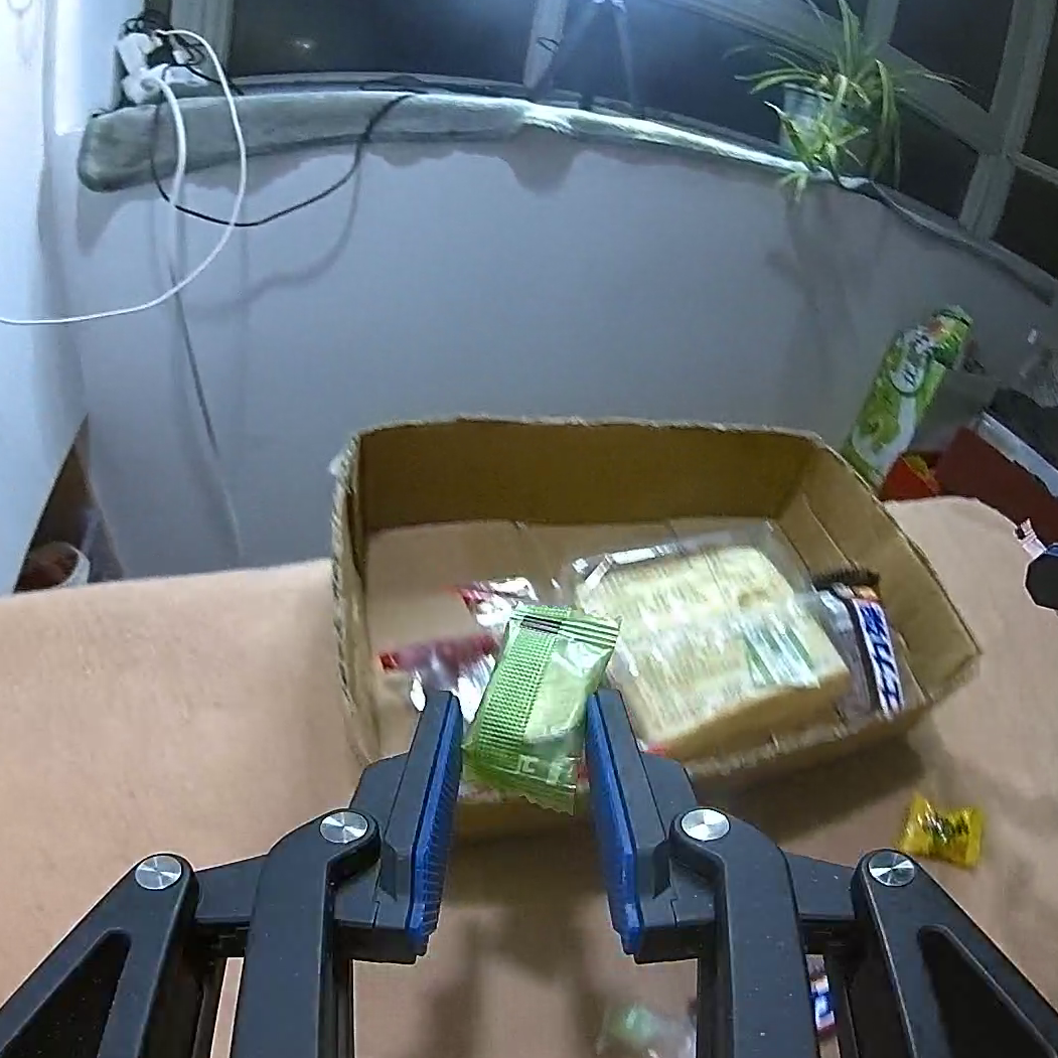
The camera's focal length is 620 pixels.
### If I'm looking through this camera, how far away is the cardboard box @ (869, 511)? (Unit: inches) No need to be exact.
Estimated at 11 inches.

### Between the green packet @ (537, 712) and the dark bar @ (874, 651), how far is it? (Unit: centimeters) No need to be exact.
My estimate is 20 centimeters.

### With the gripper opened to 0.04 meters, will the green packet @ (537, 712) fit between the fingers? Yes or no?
yes

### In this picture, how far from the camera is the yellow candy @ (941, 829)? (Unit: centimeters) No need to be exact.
It's about 21 centimeters away.

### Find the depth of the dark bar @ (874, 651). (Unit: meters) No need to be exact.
It's roughly 0.24 meters from the lens.

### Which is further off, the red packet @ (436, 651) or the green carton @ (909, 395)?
The green carton, by depth.

